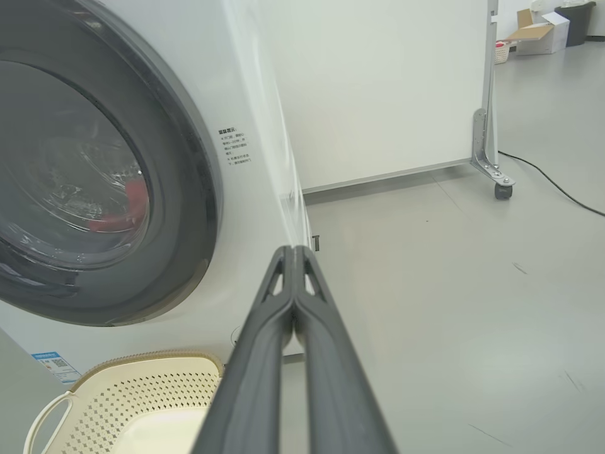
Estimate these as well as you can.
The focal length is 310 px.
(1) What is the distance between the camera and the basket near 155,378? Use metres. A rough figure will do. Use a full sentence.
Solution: The distance between the lens and the basket near 155,378 is 0.51 m.
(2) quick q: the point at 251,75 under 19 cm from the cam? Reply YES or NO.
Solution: NO.
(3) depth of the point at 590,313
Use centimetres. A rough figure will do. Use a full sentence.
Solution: The range from the camera to the point at 590,313 is 56 cm.
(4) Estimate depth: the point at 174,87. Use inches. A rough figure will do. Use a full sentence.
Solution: In camera coordinates, the point at 174,87 has a depth of 13 in.
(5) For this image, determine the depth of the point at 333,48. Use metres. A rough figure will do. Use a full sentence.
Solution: The distance from the camera to the point at 333,48 is 0.86 m.
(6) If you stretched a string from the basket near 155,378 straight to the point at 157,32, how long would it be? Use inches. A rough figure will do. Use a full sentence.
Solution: The vector from the basket near 155,378 to the point at 157,32 has a length of 20 in.
